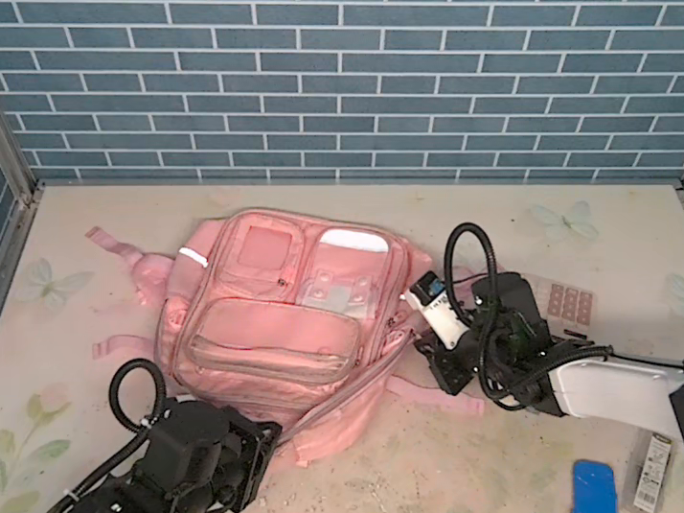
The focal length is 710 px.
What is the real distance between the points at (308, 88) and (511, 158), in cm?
38.3
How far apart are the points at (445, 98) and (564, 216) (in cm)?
29.0
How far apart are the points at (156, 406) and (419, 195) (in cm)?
70.8
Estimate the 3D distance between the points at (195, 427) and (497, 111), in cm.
75.2
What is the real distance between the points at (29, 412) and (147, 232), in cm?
33.2
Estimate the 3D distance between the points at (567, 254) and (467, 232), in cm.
45.1
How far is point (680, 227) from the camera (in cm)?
119.7
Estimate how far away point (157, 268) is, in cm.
107.6
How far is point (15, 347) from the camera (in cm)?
103.3
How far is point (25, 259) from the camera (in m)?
1.14
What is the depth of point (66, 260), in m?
1.13
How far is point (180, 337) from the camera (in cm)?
97.0
